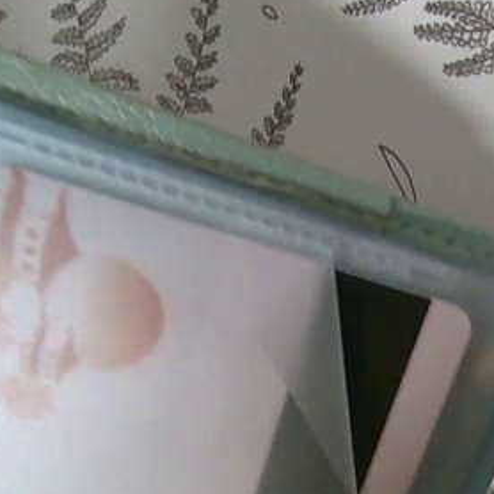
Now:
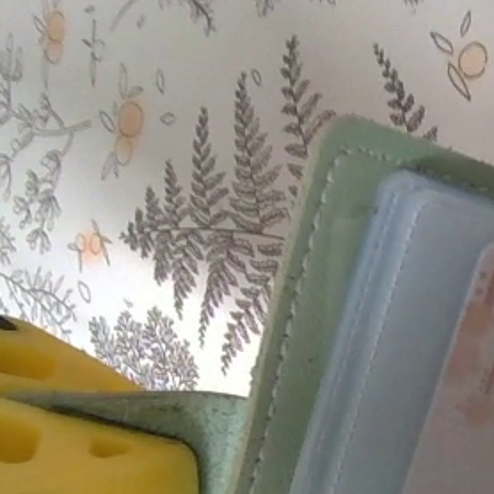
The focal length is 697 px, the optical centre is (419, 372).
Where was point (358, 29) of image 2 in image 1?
out of view
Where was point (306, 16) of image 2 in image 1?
out of view
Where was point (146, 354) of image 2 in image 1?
out of view
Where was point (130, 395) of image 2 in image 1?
moved
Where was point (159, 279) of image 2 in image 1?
out of view
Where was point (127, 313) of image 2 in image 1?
out of view
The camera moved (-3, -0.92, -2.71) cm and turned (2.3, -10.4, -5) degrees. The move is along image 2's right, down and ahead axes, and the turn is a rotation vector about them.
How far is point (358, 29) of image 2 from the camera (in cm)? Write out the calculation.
In image 1: out of view, so can't triangulate
Depth ≈ 16.7 cm
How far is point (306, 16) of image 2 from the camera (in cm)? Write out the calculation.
In image 1: out of view, so can't triangulate
Depth ≈ 17.6 cm
